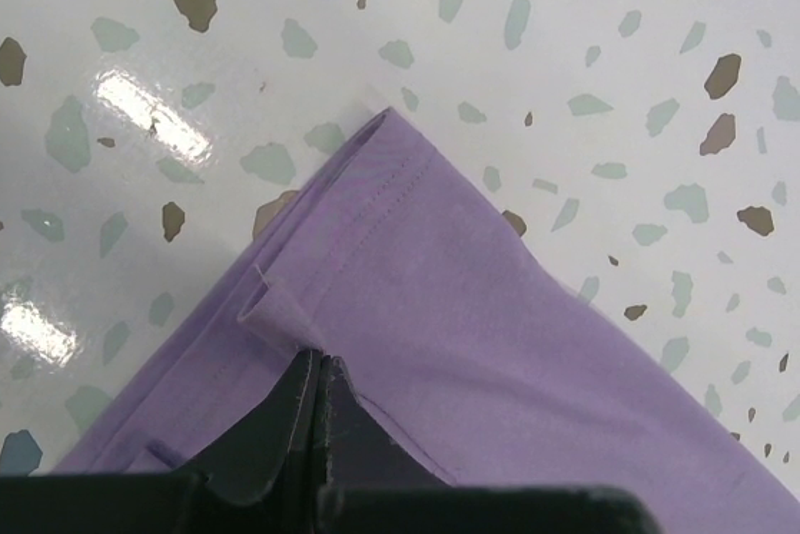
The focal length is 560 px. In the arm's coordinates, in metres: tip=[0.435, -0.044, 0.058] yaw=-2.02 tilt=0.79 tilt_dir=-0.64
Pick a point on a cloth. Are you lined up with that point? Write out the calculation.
Cloth: at (391, 269)
Where the gripper would land if lowered vertically: (300, 338)
Error right in the image ≈ 0.031 m
Error up in the image ≈ 0.023 m
Image right, in the arm's axes = (cos(yaw), sin(yaw)) = (cos(-2.02), sin(-2.02)) = (-0.434, -0.901)
Image up, in the arm's axes = (-sin(yaw), cos(yaw)) = (0.901, -0.434)
Move = error right × image right + error up × image up = 0.031 × (-0.434, -0.901) + 0.023 × (0.901, -0.434) = (0.007, -0.038) m
Goal = tip + move = (0.435, -0.044) + (0.007, -0.038) = (0.442, -0.082) m
Length of the move = √(0.007² + (-0.038)²) = 0.039 m
Lined up (within 0.02 m)? 0.039 ≥ 0.02, so no
